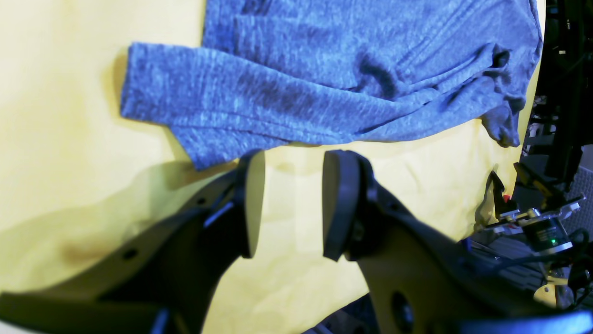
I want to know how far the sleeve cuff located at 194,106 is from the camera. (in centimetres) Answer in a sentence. The z-distance from the camera to the sleeve cuff located at 194,106 is 11.9 cm.
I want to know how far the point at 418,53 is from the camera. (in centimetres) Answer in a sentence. The z-distance from the camera to the point at 418,53 is 25.4 cm.
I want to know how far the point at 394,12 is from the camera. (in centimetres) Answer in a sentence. The z-distance from the camera to the point at 394,12 is 22.0 cm.
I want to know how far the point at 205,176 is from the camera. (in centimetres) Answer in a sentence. The z-distance from the camera to the point at 205,176 is 14.2 cm.
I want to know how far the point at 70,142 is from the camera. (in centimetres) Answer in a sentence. The z-distance from the camera to the point at 70,142 is 10.4 cm.
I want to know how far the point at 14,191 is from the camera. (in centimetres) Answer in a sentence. The z-distance from the camera to the point at 14,191 is 9.6 cm.
